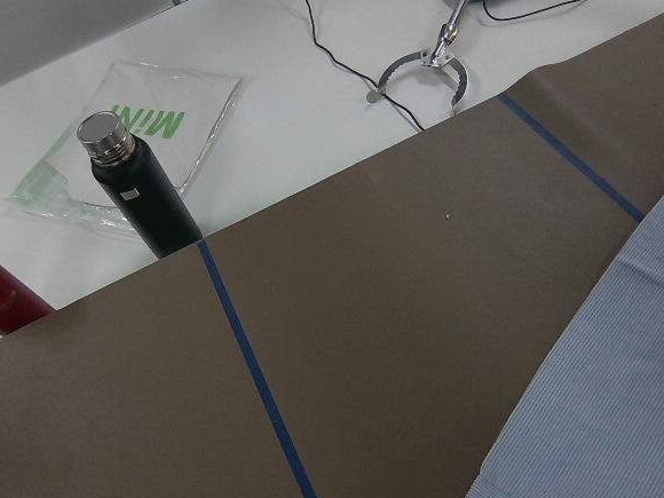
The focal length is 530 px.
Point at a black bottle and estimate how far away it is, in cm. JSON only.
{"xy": [126, 167], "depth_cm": 57.7}
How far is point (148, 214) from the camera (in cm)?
62.6
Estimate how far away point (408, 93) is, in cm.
82.6
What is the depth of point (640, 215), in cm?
52.1
